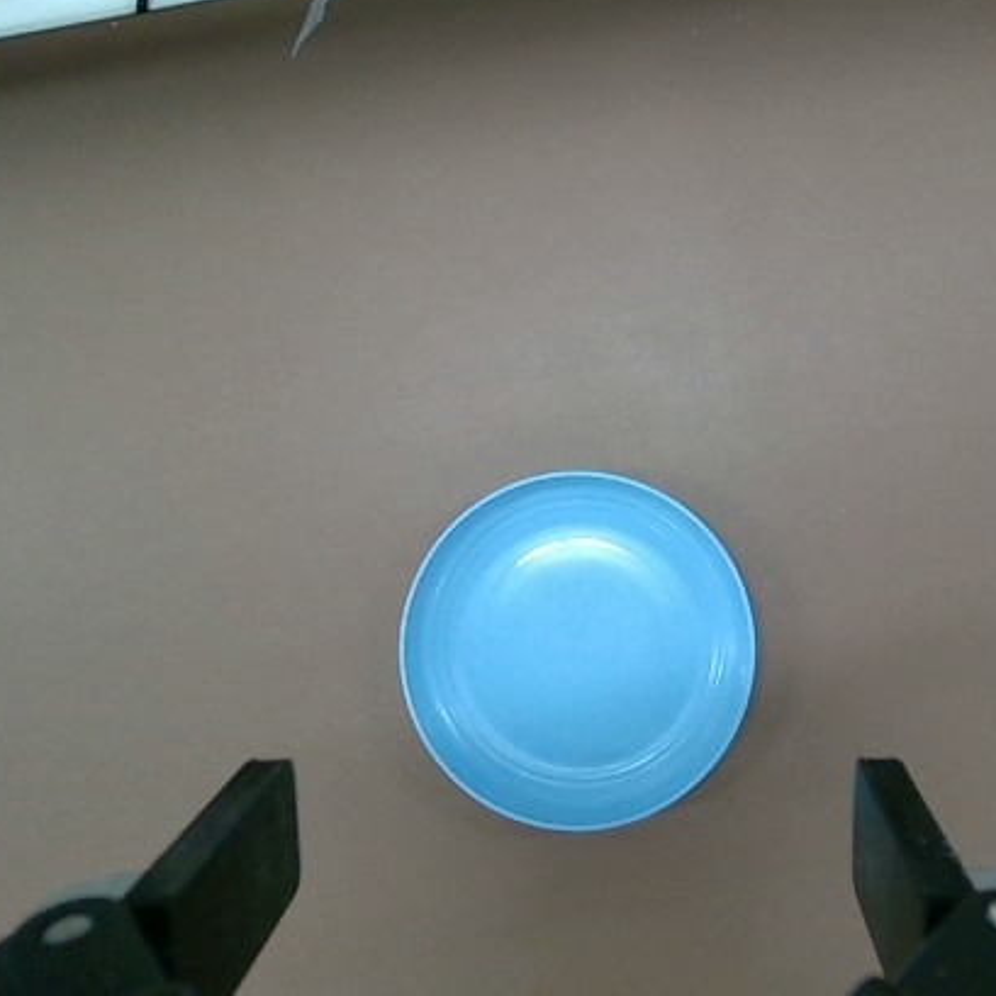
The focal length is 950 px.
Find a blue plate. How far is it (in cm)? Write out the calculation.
Location: (578, 629)
Edges: (577, 473), (577, 829)
Size in pixels = 829 - 473 = 356 px
Actual size ≈ 19.7 cm
Distance = focal length × actual size / size in pixels = 950 × 19.7 / 356 = 52.6 cm
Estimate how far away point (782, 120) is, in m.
0.569
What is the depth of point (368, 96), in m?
0.573
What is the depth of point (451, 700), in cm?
53.3
